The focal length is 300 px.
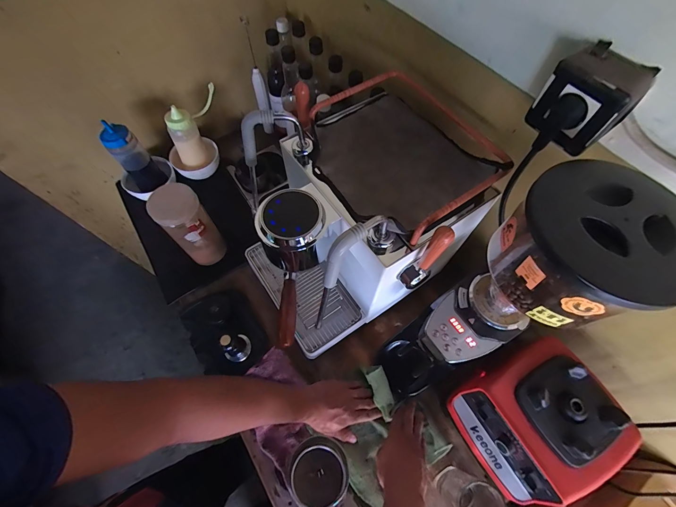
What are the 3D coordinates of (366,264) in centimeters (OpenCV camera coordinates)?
(5.6, 2.1, 59.7)

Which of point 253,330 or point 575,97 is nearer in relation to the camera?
point 575,97

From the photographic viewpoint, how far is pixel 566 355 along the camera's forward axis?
1.597 ft

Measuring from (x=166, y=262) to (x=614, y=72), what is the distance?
1.28 meters

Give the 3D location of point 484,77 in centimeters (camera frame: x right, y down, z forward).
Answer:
(22.2, -26.7, 45.6)

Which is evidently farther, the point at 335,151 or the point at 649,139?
the point at 335,151

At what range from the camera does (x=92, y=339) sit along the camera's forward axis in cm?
132.1

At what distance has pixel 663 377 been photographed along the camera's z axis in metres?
0.46

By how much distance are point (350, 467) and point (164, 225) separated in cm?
56.5

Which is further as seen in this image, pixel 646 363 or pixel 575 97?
pixel 646 363

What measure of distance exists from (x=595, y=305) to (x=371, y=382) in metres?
0.44

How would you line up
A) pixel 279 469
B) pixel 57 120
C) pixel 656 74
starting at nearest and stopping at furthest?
1. pixel 656 74
2. pixel 279 469
3. pixel 57 120

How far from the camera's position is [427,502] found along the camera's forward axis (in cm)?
54.8

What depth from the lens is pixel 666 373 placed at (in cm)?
45.6

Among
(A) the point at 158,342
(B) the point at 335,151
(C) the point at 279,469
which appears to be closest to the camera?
(B) the point at 335,151

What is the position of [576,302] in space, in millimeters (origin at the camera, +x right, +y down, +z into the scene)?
(212, 44, 268)

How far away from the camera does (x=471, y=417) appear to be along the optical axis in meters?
0.53

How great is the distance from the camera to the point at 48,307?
1.31 m

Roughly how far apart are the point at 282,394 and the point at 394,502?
0.22 m

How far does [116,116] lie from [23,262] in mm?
1402

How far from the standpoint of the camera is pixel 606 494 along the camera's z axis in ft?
1.78

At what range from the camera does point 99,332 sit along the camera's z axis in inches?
52.34

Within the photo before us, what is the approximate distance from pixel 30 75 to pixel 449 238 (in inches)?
31.26
